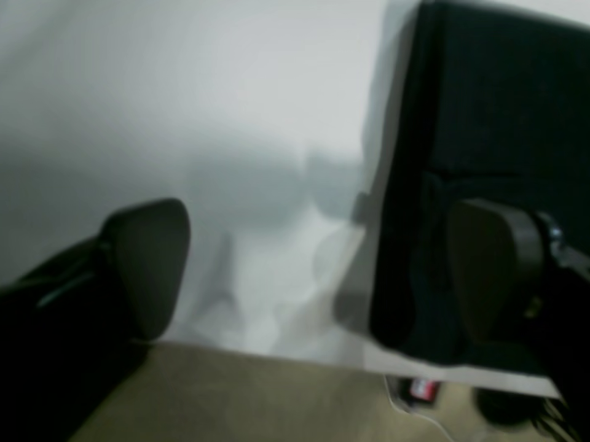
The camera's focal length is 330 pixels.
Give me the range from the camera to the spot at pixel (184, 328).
184 mm

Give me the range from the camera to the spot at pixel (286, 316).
181 mm

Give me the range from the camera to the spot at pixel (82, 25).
182 mm

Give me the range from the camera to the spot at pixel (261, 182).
178 mm

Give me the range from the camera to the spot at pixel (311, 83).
174 mm

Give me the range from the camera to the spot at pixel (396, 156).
170 mm

